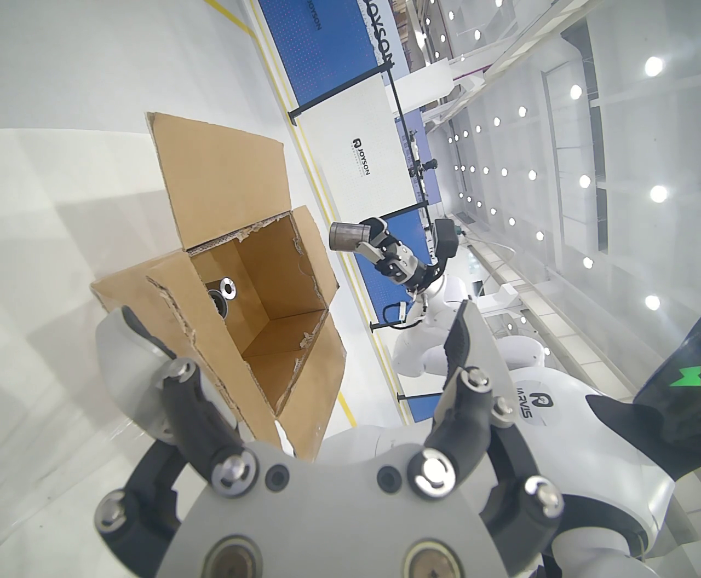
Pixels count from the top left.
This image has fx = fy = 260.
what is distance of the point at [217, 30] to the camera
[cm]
188.6 centimetres, roughly.
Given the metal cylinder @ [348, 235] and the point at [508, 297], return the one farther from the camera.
That would be the point at [508, 297].
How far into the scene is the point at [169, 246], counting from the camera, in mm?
Looks like 425 millimetres.
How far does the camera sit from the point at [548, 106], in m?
It's roughly 4.489 metres from the lens.
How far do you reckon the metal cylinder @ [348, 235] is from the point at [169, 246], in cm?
approx 30.0 centimetres
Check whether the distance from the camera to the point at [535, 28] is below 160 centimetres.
No.
